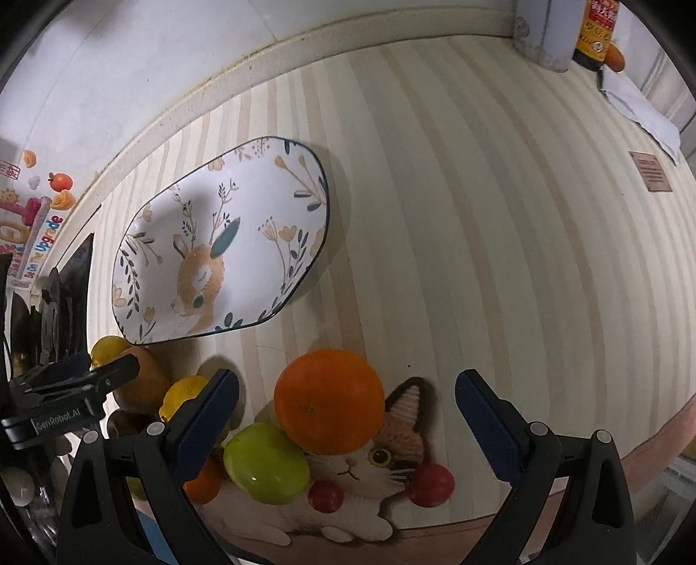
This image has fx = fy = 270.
Please tell me the depth of the spot at pixel (x=276, y=289) as seen from the camera. In mm, please. Number only.
=> 182
Please tell me the depth of the spot at pixel (x=295, y=179) as seen from the camera. In mm, please. Number only.
=> 193
Please tell me the depth of the spot at pixel (x=322, y=437) as seen from the camera. In mm, please. Number only.
=> 129
Please tell me the depth of the spot at pixel (x=447, y=285) as seen from the camera. In mm, please. Number only.
=> 168
Please tell me the depth of the spot at pixel (x=143, y=387) as seen from the camera. In mm, please. Number only.
=> 177
Please tell me the depth of the spot at pixel (x=259, y=290) as seen from the camera. In mm, please. Number only.
=> 191
If I'm looking through this camera, how far away is the spot at pixel (x=254, y=124)? In mm, please. Number only.
=> 238
